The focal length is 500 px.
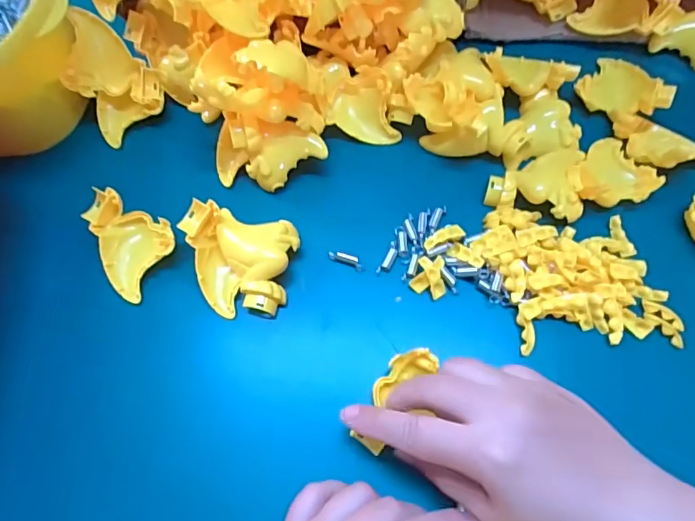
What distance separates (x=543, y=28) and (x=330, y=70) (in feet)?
0.621

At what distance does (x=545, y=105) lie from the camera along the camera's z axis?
382 mm

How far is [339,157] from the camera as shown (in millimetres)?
390

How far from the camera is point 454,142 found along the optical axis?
373mm

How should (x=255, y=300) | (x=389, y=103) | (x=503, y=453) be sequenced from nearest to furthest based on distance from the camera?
(x=503, y=453) < (x=255, y=300) < (x=389, y=103)

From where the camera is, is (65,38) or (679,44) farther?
(679,44)

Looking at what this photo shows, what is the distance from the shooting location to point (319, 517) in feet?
0.878

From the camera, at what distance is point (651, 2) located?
0.413m

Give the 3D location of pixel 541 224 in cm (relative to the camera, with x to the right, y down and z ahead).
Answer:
(14.0, -2.6, 35.8)

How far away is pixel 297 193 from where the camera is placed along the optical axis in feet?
1.248

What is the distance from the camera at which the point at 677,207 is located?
355 mm

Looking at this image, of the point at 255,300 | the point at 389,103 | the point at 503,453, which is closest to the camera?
the point at 503,453

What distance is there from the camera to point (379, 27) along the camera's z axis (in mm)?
382

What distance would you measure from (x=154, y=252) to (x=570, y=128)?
31.9cm

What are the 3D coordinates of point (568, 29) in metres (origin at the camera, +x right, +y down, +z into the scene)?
(0.187, -0.195, 0.420)

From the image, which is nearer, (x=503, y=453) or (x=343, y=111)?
(x=503, y=453)

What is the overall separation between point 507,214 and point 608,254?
0.074 metres

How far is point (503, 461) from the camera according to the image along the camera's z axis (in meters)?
0.225

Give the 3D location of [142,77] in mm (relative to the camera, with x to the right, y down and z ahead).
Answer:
(-162, -144, 390)

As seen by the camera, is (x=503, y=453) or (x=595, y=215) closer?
(x=503, y=453)

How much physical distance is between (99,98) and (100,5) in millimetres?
67

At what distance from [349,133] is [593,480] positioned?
0.281 m

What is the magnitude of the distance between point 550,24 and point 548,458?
359 mm
